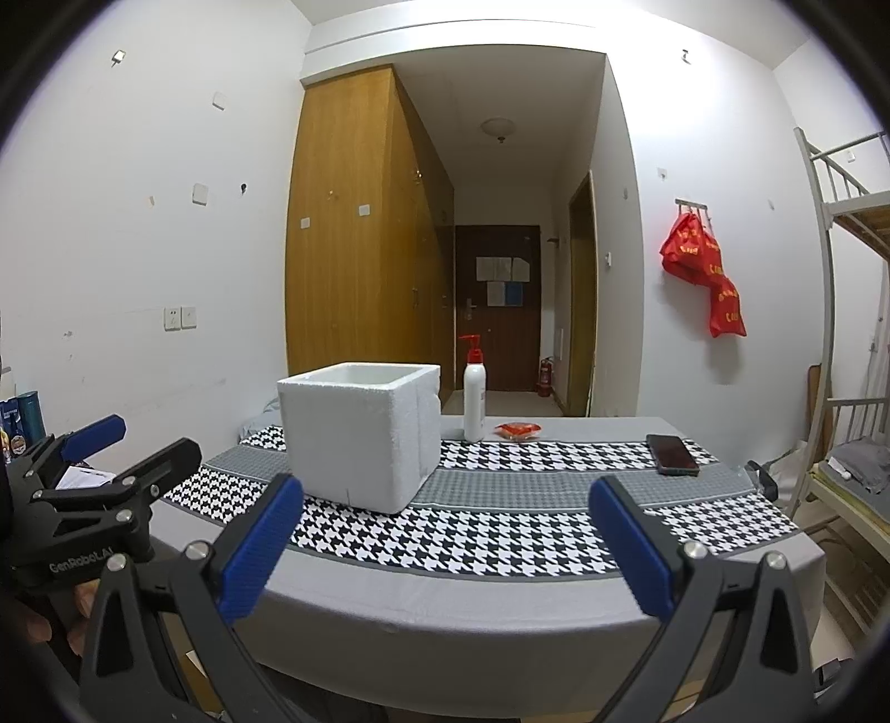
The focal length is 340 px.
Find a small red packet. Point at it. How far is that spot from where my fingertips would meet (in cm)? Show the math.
Where the fingertips would meet: pixel (448, 472), depth: about 12.9 cm
Small red packet: pixel (514, 430), depth: about 64.7 cm
Forward = object depth - fingertip depth = 64.7 - 12.9 = 51.8 cm
Right of the fingertips: about 13.3 cm
Down from the fingertips: about 6.4 cm
Distance = sqrt(forward^2 + right^2 + down^2) = sqrt(51.8^2 + 13.3^2 + 6.4^2) = 53.9 cm
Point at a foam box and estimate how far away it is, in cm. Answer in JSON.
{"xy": [362, 432], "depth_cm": 38.3}
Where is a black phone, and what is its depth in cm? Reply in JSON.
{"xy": [672, 455], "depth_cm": 49.4}
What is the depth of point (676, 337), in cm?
135.0
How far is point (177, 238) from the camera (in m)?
0.940
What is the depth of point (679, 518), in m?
0.338
